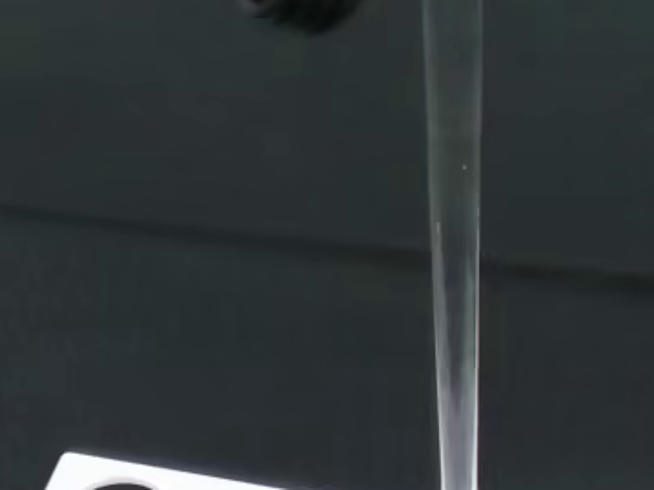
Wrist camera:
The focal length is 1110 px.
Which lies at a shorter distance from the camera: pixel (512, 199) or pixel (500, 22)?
Pixel (512, 199)
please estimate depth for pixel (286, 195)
549 millimetres
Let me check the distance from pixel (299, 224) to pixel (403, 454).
143 millimetres
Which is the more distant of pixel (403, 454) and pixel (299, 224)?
Pixel (299, 224)
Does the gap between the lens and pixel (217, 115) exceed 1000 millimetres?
No
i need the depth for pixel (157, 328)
478 millimetres
